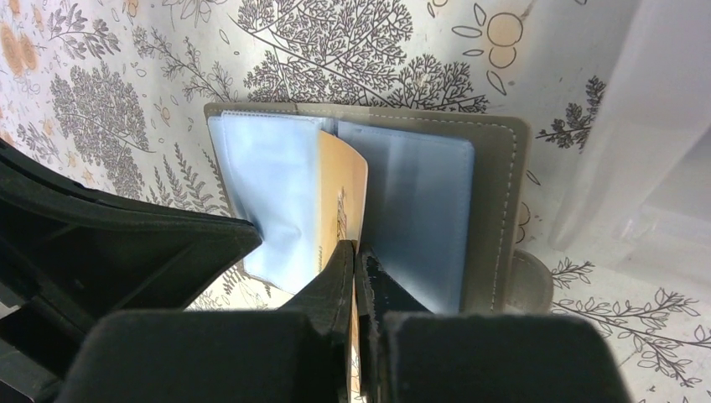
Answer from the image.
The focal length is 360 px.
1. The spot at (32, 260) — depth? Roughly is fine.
13 centimetres from the camera.
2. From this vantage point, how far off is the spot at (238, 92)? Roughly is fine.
19 centimetres, roughly.
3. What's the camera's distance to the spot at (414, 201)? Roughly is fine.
I'd estimate 14 centimetres.
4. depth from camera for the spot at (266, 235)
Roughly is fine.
About 20 centimetres from the camera.
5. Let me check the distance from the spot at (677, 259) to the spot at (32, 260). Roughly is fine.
That's roughly 21 centimetres.
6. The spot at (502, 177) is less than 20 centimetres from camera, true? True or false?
true
